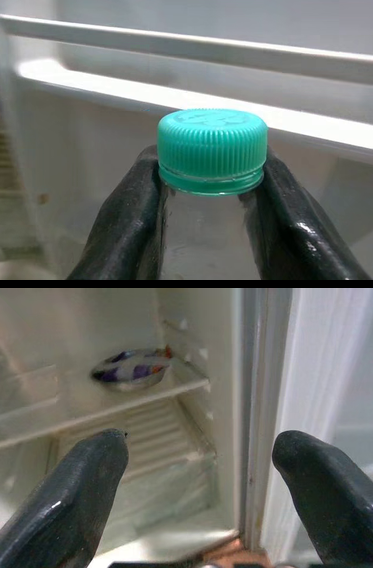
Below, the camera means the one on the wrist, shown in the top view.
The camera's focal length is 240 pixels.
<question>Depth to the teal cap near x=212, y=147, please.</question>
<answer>About 0.060 metres.</answer>
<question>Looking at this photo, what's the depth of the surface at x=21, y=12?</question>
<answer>Depth: 0.207 metres.</answer>
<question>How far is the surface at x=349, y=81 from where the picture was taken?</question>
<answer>0.139 metres, roughly.</answer>
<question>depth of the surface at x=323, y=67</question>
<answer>Maybe 0.140 metres.</answer>
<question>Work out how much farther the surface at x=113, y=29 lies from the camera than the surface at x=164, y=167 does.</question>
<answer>0.116 metres, approximately.</answer>
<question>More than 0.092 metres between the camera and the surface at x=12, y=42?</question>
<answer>Yep.</answer>
